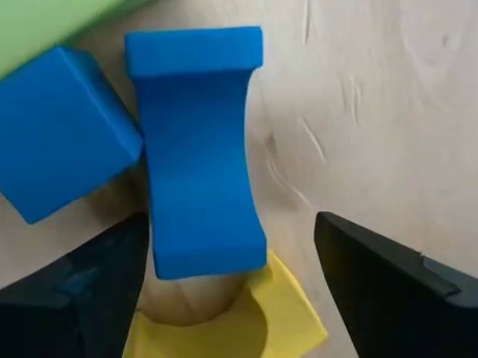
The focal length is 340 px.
- To help someone find the blue arch block at 191,66, should I tell them to look left of the yellow block at 270,327 in the image?
= yes
- Suppose the yellow block at 270,327 got nudged directly toward the blue arch block at 191,66. Would it move to the right or left in the image?
= left
